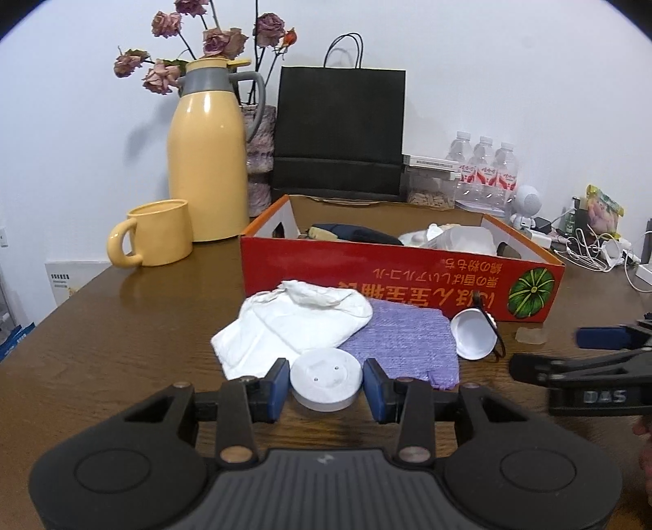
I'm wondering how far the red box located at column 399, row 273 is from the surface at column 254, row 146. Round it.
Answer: About 45 cm
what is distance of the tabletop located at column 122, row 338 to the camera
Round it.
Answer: About 23 cm
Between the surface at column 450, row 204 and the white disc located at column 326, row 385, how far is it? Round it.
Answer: About 56 cm
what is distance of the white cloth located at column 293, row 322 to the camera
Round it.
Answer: About 22 cm
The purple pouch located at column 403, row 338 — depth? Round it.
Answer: About 22 cm
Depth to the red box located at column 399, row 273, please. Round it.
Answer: About 26 cm
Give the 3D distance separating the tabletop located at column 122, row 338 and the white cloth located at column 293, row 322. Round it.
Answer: About 17 cm
